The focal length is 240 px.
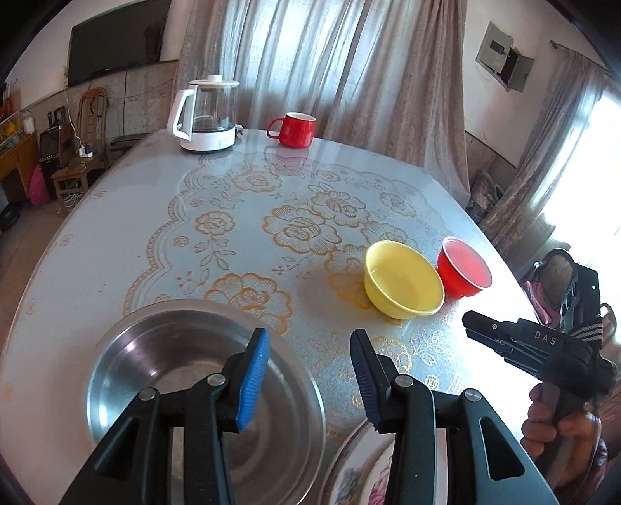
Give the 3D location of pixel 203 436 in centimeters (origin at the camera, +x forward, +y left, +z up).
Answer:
(4.9, 2.8, -4.5)

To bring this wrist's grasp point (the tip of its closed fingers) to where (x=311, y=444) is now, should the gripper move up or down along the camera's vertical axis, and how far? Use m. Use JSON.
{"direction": "down", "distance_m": 0.081}

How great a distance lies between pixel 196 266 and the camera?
0.848 feet

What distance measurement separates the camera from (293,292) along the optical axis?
0.884 ft

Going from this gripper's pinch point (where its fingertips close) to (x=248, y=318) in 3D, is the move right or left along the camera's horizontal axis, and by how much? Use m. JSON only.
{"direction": "left", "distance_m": 0.046}

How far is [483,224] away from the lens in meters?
1.925

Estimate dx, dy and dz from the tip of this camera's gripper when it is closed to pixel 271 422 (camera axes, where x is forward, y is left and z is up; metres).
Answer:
(0.035, 0.030, -0.089)

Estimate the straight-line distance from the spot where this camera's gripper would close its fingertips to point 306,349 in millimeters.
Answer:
105

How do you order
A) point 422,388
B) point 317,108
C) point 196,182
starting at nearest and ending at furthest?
point 422,388, point 196,182, point 317,108

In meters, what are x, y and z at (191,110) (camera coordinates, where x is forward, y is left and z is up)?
(0.361, 0.237, 0.328)

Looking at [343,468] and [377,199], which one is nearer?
[343,468]

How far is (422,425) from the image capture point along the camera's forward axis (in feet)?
0.170

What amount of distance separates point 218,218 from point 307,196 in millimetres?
167

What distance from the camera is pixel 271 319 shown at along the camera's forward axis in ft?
0.787

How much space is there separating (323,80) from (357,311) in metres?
1.696

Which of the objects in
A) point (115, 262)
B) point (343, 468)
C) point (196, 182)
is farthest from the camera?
point (196, 182)

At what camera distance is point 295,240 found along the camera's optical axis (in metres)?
0.330

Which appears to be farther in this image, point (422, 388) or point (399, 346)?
point (399, 346)

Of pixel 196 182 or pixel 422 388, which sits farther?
pixel 196 182

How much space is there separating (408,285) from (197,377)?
284 mm

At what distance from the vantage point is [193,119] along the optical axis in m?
0.383

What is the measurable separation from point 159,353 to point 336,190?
41.5cm

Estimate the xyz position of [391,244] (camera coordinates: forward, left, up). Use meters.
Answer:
(0.306, -0.112, 0.036)

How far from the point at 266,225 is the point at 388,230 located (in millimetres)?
218

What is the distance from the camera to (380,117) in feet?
4.602

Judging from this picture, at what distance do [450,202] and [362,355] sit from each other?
729mm

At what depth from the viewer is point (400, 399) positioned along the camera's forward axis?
0.068 meters
